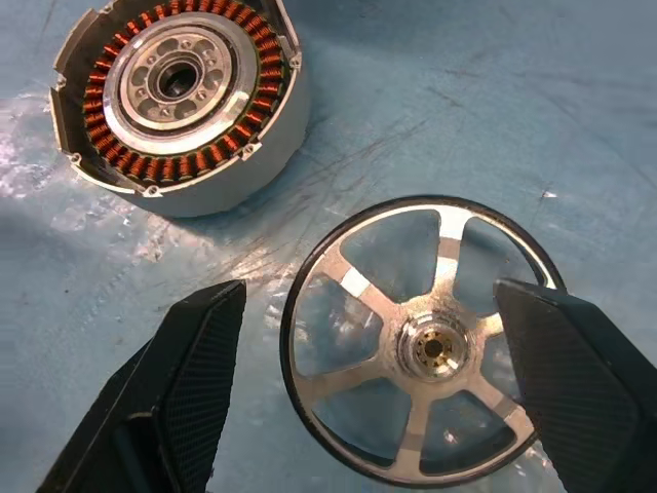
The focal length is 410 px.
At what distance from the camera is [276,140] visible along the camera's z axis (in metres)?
0.157

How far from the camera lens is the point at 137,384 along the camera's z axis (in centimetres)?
6.2

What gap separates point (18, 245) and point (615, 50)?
11.67 inches

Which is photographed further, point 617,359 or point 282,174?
point 282,174

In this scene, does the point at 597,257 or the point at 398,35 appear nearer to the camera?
the point at 597,257

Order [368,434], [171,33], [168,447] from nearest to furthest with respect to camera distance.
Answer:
[168,447] < [368,434] < [171,33]

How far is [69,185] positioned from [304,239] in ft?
0.424

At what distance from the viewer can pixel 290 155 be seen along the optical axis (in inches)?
6.85

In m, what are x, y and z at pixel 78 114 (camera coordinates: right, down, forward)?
(-0.109, -0.058, 0.177)

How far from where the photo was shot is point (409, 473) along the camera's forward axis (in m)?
0.128

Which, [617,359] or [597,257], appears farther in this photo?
[597,257]

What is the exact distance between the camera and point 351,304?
0.559 feet

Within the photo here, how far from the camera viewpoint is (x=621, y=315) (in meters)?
0.153

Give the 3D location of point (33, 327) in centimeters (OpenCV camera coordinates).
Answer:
(-14.2, 4.0, 19.5)

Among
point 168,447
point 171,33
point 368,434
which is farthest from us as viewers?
point 171,33

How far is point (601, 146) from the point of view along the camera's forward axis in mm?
167

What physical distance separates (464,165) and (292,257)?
85 mm

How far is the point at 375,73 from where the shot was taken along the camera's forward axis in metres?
0.191

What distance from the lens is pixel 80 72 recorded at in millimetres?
179

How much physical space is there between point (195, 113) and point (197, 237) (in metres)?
0.056

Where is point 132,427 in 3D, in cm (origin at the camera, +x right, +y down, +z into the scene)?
(-2.8, 2.6, 5.8)

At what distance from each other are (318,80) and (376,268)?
96mm

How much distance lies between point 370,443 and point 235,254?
0.318 ft
